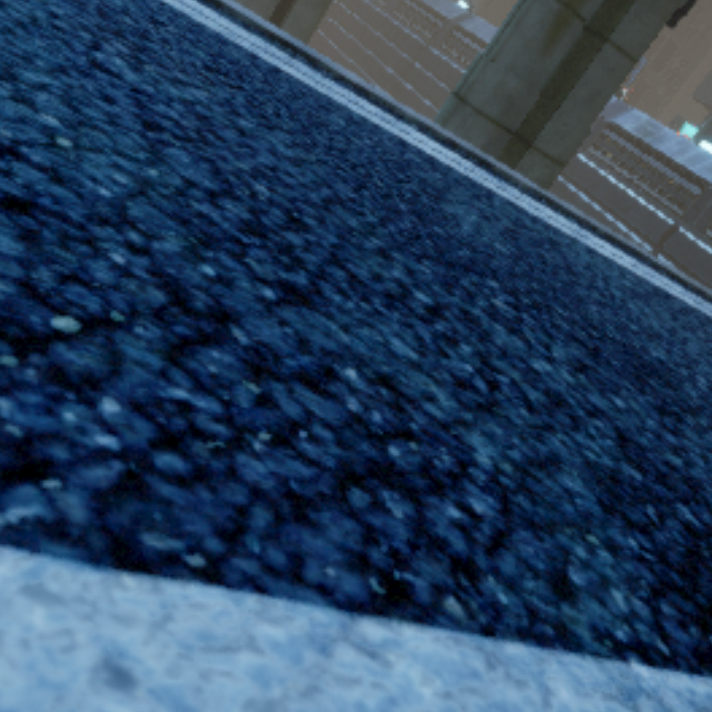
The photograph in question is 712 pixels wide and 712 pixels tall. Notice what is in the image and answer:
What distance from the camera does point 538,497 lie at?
1233 mm

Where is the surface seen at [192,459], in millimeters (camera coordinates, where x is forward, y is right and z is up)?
(816, -153, -93)

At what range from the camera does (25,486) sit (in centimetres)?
66

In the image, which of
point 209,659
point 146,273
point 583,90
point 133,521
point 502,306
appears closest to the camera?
point 209,659

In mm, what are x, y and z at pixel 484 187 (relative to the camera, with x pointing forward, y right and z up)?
(3879, 581, 781)

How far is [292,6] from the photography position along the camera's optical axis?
812 inches

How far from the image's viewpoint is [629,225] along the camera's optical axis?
83.4ft

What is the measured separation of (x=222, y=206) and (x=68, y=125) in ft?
0.93

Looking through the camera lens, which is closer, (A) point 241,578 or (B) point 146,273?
(A) point 241,578

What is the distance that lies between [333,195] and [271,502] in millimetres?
1305

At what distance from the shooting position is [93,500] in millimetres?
691

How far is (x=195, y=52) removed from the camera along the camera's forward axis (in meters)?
2.53

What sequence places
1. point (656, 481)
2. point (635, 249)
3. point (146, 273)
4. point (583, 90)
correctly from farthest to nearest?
1. point (583, 90)
2. point (635, 249)
3. point (656, 481)
4. point (146, 273)

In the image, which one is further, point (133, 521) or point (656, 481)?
point (656, 481)

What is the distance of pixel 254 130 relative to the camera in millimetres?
2117

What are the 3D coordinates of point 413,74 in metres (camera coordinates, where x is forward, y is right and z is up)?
(37.53, 2.57, 12.67)

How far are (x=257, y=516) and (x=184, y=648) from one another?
0.63 feet

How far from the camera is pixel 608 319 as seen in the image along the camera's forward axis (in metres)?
2.83

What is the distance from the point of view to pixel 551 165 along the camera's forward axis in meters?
12.6

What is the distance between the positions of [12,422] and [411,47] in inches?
1592

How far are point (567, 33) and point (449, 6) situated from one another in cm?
2952

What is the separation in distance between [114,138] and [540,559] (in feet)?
3.14
